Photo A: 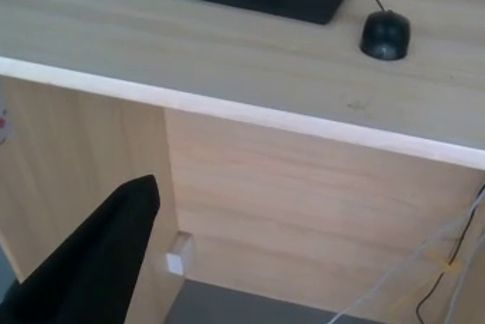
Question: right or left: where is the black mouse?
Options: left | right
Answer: right

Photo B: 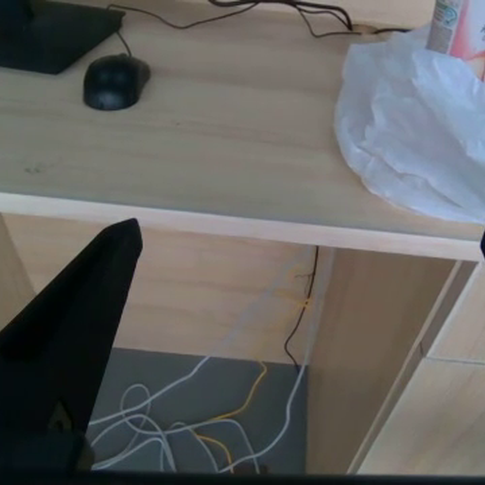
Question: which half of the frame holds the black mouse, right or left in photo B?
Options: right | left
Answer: left

